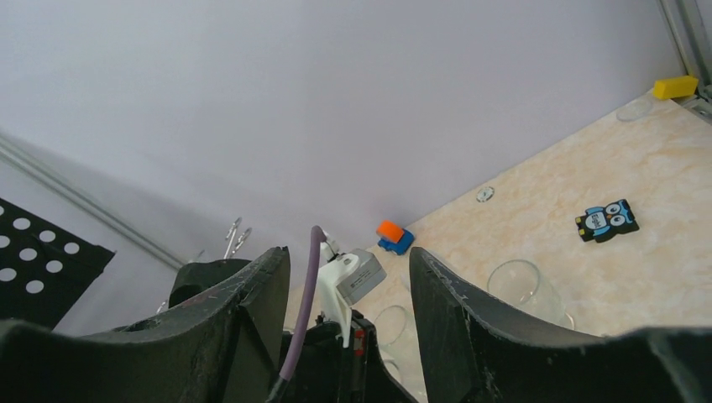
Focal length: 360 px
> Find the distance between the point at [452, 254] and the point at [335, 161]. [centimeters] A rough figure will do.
32 cm
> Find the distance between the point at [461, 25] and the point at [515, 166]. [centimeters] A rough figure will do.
31 cm
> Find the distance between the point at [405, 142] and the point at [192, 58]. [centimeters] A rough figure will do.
45 cm
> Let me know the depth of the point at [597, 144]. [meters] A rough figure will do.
0.64 m
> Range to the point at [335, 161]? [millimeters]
806 mm
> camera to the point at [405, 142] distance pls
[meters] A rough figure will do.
0.76 m
